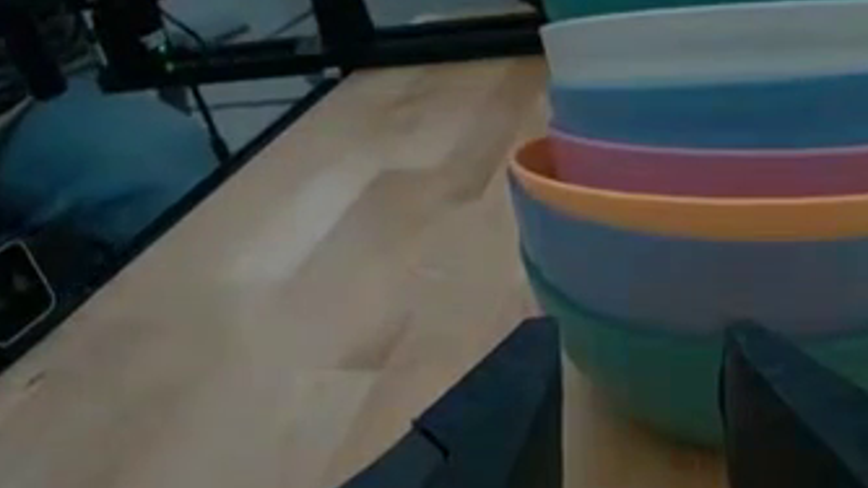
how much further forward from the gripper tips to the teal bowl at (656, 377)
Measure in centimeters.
The gripper's remaining advance to be level with the teal bowl at (656, 377) is 12.7 centimeters.

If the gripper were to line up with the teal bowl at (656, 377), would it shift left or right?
The side of the gripper that the teal bowl at (656, 377) is on is the right.

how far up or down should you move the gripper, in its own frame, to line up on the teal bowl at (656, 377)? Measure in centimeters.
The up/down move of the end effector in its own frame that lines it up with the teal bowl at (656, 377) is 8.0 centimeters down.

